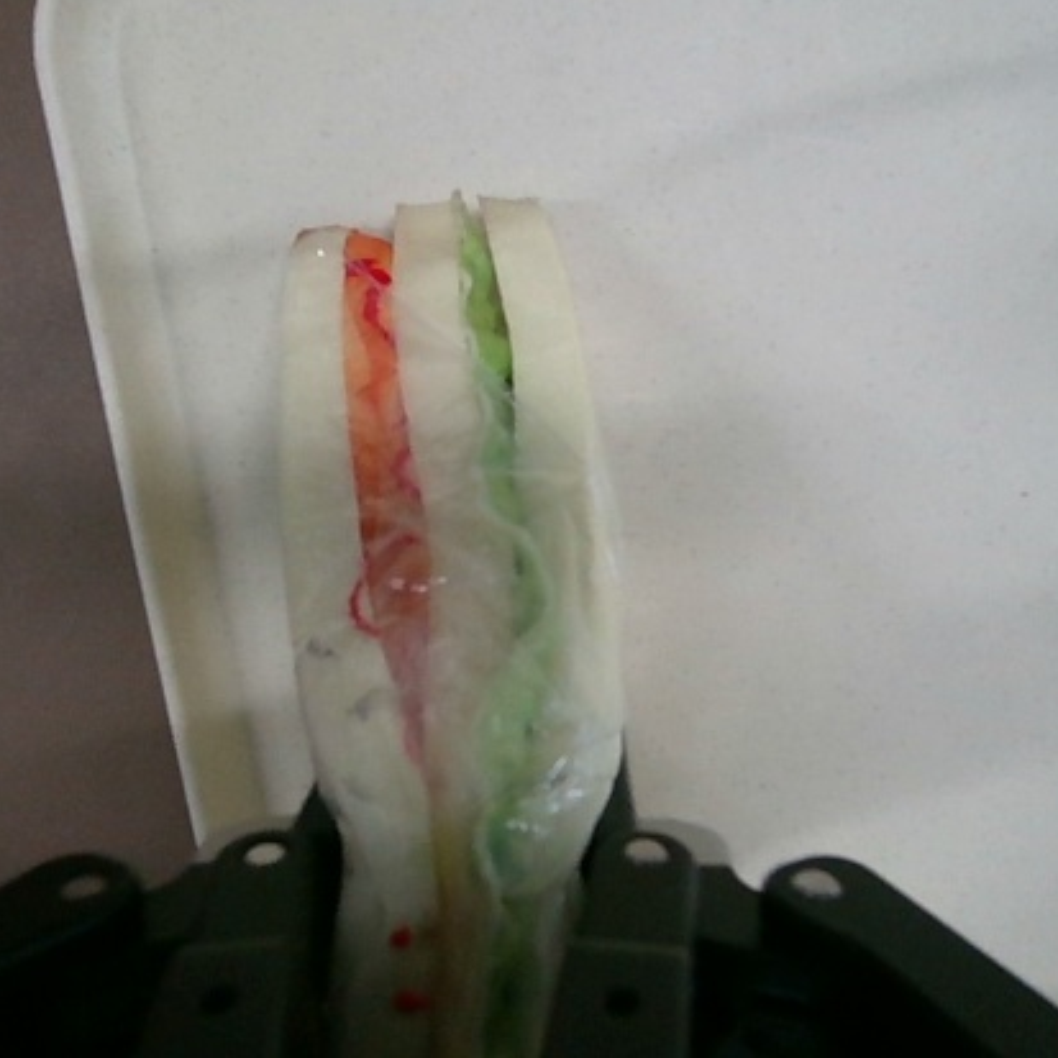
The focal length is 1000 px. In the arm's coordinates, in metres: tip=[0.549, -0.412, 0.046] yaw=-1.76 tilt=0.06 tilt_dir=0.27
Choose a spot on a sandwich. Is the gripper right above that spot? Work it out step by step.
Sandwich: pixel (447, 595)
Spot straight below the gripper: (486, 774)
Gap right in the image: about -0.001 m
Gap up in the image: about 0.038 m
Image right, in the arm's axes = (cos(yaw), sin(yaw)) = (cos(-1.76), sin(-1.76)) = (-0.188, -0.982)
Image up, in the arm's axes = (-sin(yaw), cos(yaw)) = (0.982, -0.188)
Move = gap right * image right + gap up * image up = -0.001 * (-0.188, -0.982) + 0.038 * (0.982, -0.188) = (0.038, -0.006) m
Target = tip + move = (0.549, -0.412) + (0.038, -0.006) = (0.587, -0.418) m
Distance to move = sqrt(0.038^2 + (-0.006)^2) = 0.038 m
Lined up (within 0.02 m)? 0.038 >= 0.02, so no
